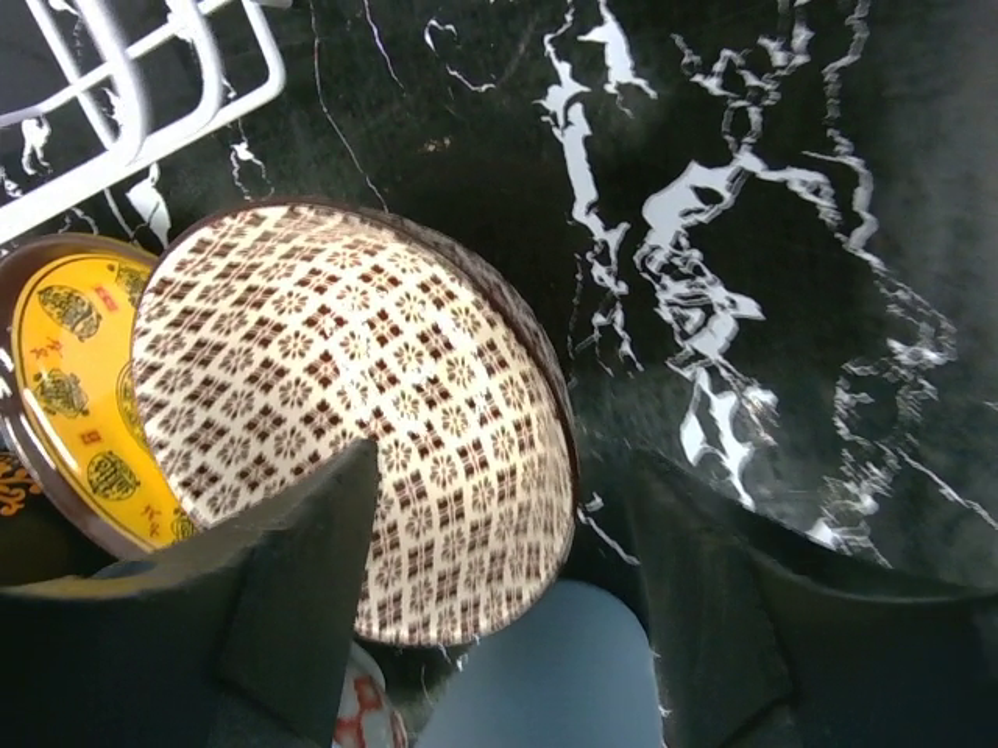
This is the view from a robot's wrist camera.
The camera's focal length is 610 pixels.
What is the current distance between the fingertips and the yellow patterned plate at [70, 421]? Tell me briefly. My estimate: 209 mm.
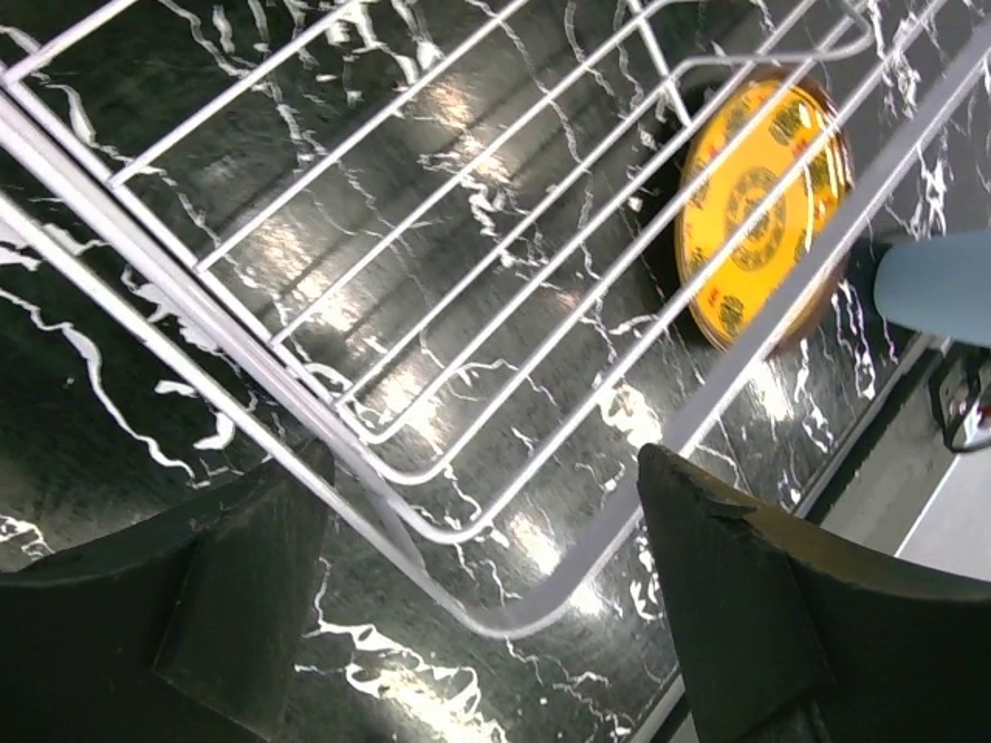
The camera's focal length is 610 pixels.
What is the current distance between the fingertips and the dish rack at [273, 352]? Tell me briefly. My estimate: 102 mm.
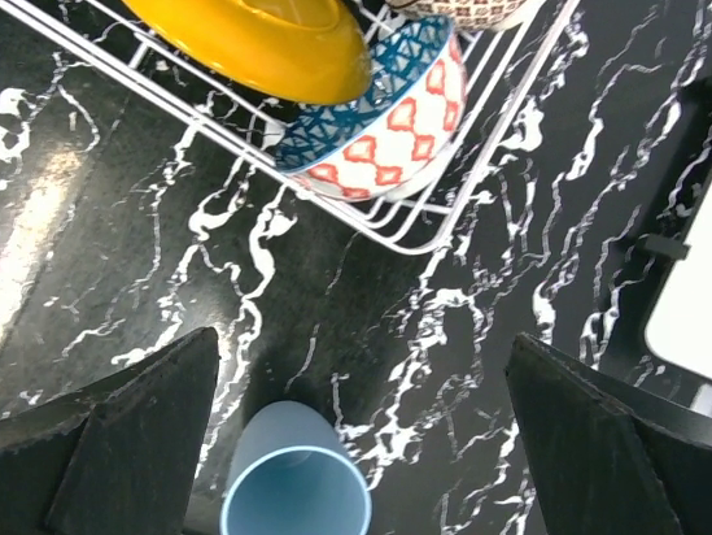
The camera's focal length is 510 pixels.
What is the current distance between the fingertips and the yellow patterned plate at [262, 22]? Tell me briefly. My estimate: 164 mm.
